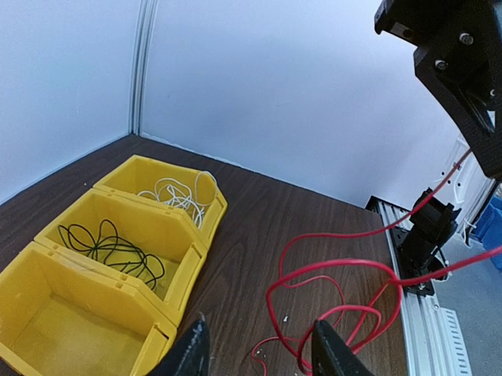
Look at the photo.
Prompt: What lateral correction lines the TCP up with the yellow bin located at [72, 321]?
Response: 21.0cm left.

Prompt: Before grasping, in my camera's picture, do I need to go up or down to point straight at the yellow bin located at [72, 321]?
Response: Down.

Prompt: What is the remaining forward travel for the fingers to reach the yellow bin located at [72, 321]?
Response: Approx. 7.9cm.

